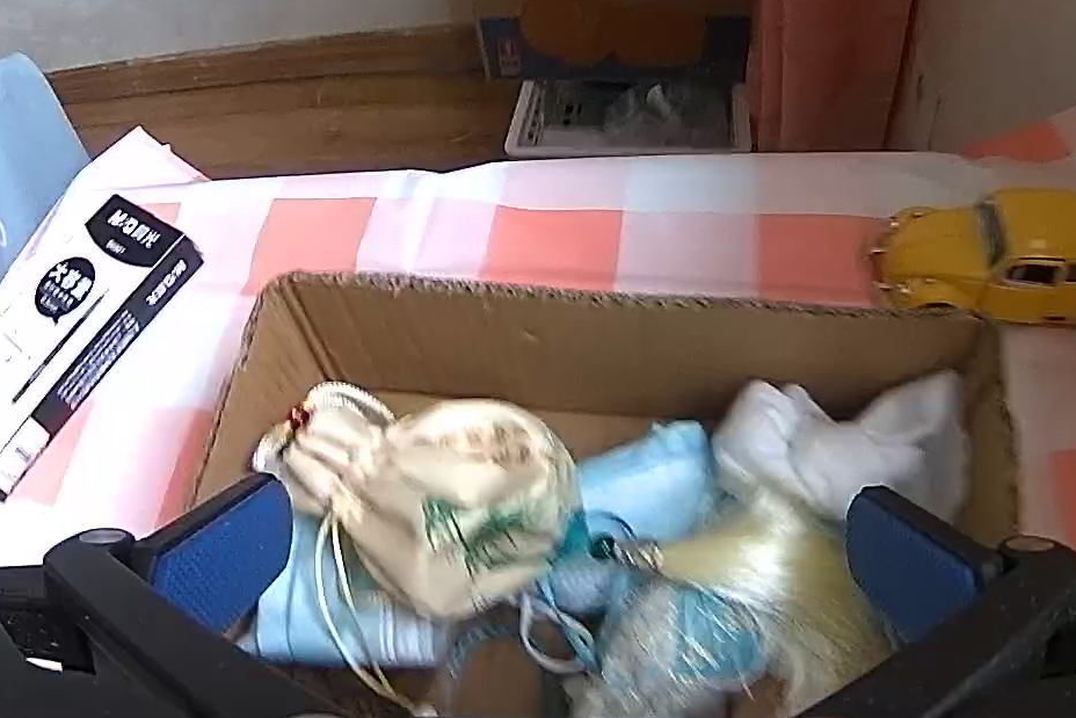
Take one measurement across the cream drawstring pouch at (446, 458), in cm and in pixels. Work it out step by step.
True span ≈ 5.8 cm
Opposite edges: (358, 554), (500, 402)
Span in pixels = √((500 - 358)² + (554 - 402)²) = 208 px
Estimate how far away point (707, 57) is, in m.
0.987
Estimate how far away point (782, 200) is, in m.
0.368
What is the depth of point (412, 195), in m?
0.385
